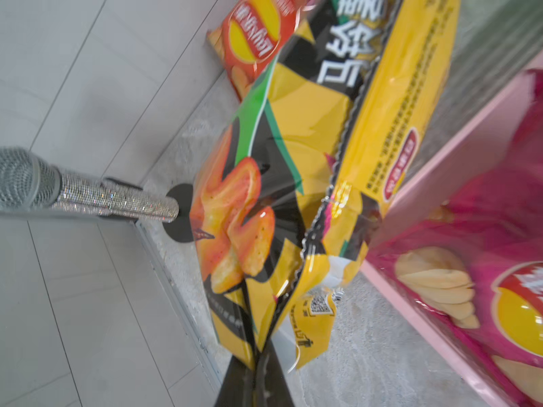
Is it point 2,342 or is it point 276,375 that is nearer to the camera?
point 276,375

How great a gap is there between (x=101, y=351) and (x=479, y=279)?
0.47 m

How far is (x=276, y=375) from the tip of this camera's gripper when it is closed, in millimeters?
27

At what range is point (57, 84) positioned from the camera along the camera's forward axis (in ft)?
1.08

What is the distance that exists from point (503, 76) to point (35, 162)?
0.50m

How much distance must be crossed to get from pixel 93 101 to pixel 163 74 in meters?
0.12

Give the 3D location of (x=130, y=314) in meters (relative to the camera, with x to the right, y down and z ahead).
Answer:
(-0.255, 0.186, 0.388)

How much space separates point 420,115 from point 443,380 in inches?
13.98

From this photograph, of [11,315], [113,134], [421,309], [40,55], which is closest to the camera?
[421,309]

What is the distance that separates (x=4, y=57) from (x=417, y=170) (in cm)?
54.9

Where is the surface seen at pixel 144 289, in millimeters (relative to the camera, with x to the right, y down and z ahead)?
(-253, 159, 430)

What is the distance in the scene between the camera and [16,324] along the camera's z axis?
0.26 m

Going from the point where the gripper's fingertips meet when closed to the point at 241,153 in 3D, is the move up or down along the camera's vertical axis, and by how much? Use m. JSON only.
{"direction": "up", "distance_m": 0.069}

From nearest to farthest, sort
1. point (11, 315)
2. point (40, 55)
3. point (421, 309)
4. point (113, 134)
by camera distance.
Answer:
point (421, 309)
point (11, 315)
point (40, 55)
point (113, 134)

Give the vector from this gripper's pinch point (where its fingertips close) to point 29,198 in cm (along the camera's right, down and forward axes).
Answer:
(-19.4, -5.8, 8.2)

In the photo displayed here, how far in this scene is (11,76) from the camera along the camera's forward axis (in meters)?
0.29

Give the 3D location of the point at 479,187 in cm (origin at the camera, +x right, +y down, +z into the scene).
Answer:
(20.2, -1.4, 23.6)

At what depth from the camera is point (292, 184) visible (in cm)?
6.7

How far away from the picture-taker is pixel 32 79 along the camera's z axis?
306mm

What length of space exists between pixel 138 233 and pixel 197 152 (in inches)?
8.49

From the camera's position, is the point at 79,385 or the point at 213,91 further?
the point at 213,91

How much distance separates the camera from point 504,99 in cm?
22.3

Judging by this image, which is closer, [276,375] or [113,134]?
[276,375]

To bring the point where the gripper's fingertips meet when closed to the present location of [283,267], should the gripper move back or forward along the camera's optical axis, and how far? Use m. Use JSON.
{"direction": "back", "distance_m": 0.026}

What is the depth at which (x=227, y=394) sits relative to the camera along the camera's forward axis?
0.06 metres

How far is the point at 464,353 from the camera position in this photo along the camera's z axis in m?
0.23

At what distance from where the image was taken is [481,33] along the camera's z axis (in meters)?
0.30
